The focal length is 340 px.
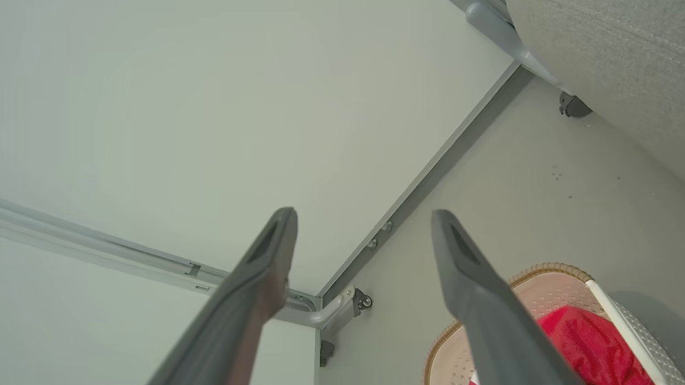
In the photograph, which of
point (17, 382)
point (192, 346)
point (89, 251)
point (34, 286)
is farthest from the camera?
point (89, 251)

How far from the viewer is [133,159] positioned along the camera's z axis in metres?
0.82

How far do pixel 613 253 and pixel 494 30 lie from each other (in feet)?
1.54

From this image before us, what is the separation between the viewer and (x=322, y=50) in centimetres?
69.5

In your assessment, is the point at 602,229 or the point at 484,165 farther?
the point at 484,165

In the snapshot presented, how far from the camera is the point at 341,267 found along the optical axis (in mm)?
1091

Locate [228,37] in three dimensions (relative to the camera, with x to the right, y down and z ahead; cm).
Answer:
(-22.8, -31.1, 67.3)

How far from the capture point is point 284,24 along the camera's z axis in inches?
26.11

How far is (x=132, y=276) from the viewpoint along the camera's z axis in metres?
0.88

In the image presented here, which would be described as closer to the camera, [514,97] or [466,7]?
[466,7]

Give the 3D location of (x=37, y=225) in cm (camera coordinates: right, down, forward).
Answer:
(-77.4, 8.5, 84.7)

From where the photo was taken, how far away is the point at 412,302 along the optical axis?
0.83 metres

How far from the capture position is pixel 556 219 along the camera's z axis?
572mm

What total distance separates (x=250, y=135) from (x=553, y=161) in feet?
2.12

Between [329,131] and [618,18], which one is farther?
[329,131]

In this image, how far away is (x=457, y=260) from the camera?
0.09m

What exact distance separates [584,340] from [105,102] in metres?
0.95

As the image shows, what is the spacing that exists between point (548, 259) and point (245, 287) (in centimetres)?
61.3

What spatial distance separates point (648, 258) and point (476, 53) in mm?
492

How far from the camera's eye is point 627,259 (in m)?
0.45

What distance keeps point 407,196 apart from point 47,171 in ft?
3.01

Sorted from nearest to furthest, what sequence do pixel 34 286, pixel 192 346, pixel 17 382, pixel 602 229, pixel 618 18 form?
pixel 192 346, pixel 618 18, pixel 602 229, pixel 17 382, pixel 34 286

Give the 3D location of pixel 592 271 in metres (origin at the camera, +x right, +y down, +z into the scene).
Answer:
(0.374, 0.119, 0.489)
